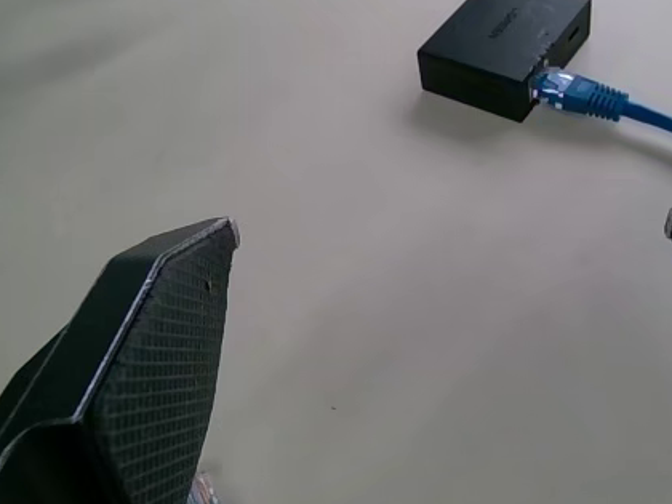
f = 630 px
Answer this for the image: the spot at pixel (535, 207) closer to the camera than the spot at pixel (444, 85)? yep
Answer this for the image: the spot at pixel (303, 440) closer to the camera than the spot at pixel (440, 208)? yep
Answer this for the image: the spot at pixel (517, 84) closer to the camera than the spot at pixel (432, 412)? nope
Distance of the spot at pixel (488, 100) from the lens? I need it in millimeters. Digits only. 217
